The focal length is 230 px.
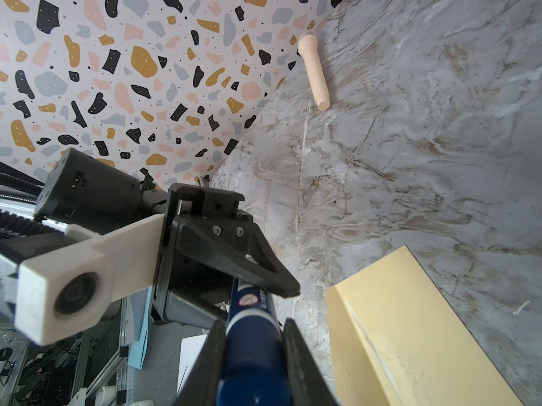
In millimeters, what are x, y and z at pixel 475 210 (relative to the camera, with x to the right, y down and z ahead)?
(234, 8, 282)

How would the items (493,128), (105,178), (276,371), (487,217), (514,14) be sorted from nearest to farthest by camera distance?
(276,371)
(105,178)
(487,217)
(493,128)
(514,14)

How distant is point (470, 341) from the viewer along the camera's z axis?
248 mm

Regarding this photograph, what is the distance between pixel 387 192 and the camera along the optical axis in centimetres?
35.3

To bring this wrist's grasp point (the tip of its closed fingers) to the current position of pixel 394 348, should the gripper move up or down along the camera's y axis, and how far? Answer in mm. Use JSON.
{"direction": "down", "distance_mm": 111}

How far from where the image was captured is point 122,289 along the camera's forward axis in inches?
5.70

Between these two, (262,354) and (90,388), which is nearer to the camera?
(262,354)

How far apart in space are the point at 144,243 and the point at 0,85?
673 millimetres

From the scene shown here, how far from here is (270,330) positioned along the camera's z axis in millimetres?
85

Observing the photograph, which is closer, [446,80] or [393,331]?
[393,331]

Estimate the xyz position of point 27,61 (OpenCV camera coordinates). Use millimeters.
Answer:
(-545, -297, 468)

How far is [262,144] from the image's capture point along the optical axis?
60.3 cm

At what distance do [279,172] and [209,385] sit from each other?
18.71 inches

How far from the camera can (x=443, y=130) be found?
33.3 cm

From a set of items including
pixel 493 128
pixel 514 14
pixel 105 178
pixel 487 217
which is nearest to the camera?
pixel 105 178

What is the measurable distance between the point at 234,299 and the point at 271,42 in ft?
2.317

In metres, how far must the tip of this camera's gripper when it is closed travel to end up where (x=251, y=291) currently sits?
0.025

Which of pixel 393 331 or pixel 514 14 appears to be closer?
pixel 393 331

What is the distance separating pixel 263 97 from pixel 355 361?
0.665 m

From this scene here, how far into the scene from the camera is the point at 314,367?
0.067 m

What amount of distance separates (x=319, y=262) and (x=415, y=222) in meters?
0.146

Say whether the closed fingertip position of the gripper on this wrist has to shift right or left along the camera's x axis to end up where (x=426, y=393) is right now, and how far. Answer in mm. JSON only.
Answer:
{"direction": "right", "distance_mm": 169}

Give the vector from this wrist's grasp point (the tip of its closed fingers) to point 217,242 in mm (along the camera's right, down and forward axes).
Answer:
(-26, -26, 48)

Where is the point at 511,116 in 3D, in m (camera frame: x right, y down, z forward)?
(0.282, -0.096, 0.291)

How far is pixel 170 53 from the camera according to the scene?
0.563 meters

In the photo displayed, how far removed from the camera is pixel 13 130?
1.693 ft

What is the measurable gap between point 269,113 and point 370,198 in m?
0.383
